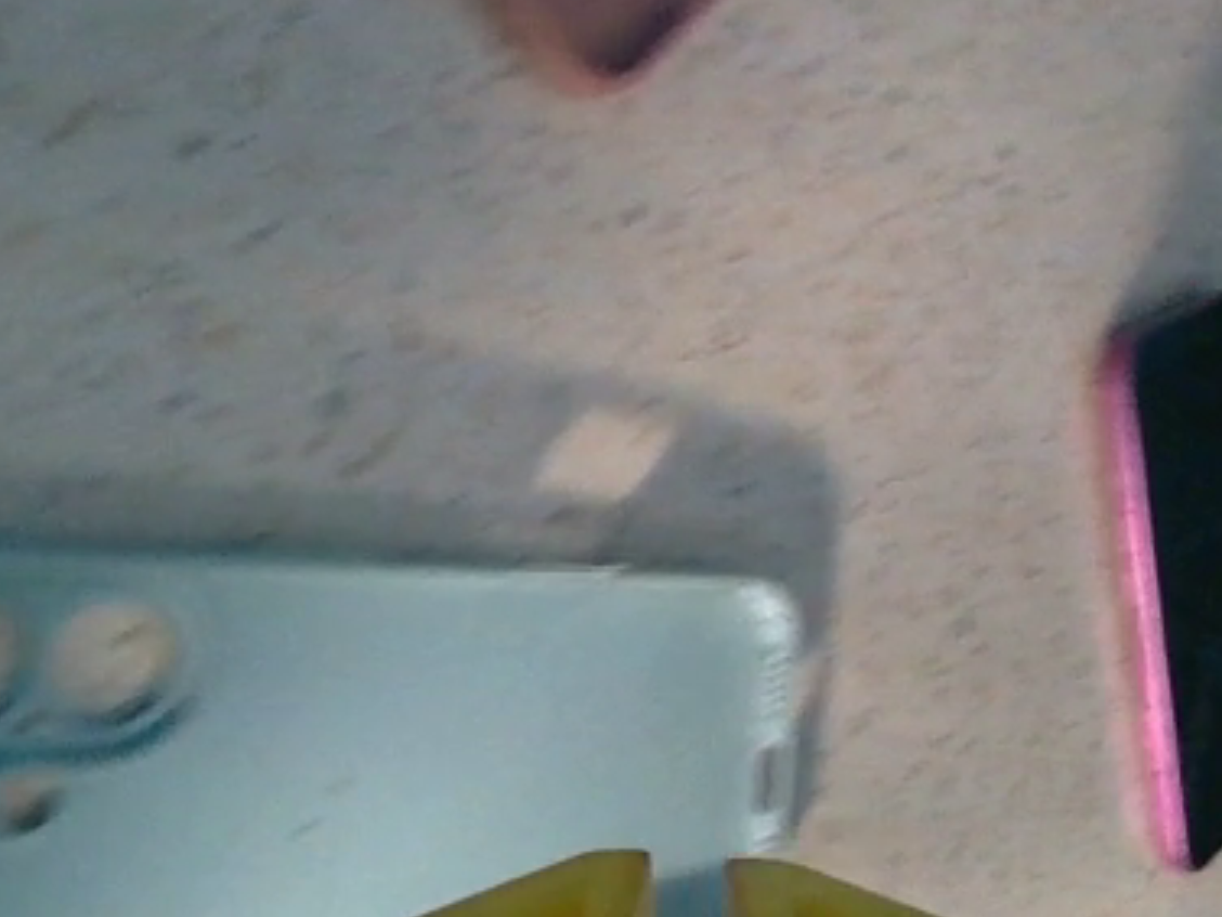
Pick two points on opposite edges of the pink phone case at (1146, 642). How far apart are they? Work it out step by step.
Actual size ≈ 14.0 cm
Opposite edges: (1118, 334), (1166, 861)
Size in the image = √((1166 − 1118)² + (861 − 334)²) = 529 px
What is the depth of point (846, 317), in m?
0.250
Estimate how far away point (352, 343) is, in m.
0.181
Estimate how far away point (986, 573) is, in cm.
28.1
